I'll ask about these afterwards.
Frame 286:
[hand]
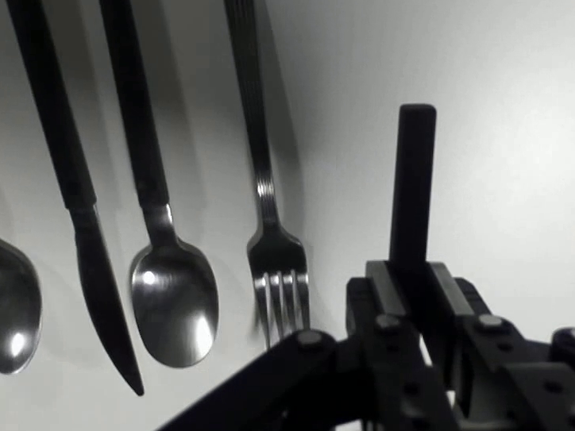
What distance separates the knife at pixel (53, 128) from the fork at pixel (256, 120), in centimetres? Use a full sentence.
The direct distance between the knife at pixel (53, 128) and the fork at pixel (256, 120) works out to 8.4 cm.
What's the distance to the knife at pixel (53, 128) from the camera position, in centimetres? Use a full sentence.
The knife at pixel (53, 128) sits 23.0 cm from the camera.
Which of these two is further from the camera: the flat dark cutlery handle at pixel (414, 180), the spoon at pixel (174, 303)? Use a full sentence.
As for the flat dark cutlery handle at pixel (414, 180) and the spoon at pixel (174, 303), the farther away is the spoon.
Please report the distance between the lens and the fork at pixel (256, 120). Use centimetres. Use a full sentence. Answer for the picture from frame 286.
Along the camera's viewing axis, the fork at pixel (256, 120) is 22.9 cm out.
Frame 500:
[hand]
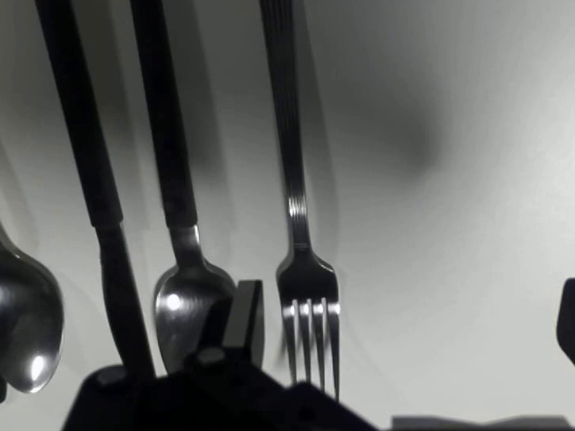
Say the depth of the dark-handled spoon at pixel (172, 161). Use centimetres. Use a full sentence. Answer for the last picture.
The range from the camera to the dark-handled spoon at pixel (172, 161) is 22.1 cm.
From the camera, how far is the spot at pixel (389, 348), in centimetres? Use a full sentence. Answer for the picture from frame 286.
The distance from the camera to the spot at pixel (389, 348) comes out to 11.2 cm.
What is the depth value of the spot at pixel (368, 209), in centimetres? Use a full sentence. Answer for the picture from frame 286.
Measured from the camera, the spot at pixel (368, 209) is 24.4 cm away.
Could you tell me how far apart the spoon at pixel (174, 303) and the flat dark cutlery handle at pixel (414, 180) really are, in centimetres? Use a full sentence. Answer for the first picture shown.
distance from the spoon at pixel (174, 303) to the flat dark cutlery handle at pixel (414, 180) is roughly 13.5 cm
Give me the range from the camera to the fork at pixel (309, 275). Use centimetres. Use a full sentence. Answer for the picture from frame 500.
The range from the camera to the fork at pixel (309, 275) is 23.7 cm.
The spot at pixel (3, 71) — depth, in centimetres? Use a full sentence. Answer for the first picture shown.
Measured from the camera, the spot at pixel (3, 71) is 22.6 cm away.
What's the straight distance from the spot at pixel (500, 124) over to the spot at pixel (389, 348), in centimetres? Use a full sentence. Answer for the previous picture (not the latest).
The distance of the spot at pixel (500, 124) from the spot at pixel (389, 348) is about 15.1 cm.
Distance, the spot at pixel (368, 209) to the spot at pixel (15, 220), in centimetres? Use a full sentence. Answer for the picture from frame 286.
The distance separating the spot at pixel (368, 209) and the spot at pixel (15, 220) is roughly 16.0 cm.
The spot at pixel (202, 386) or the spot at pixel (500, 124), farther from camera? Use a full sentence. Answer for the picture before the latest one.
Comparing the spot at pixel (202, 386) with the spot at pixel (500, 124), the object at greater depth is the spot at pixel (202, 386).
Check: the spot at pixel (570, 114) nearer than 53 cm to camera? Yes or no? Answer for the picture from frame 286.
Yes
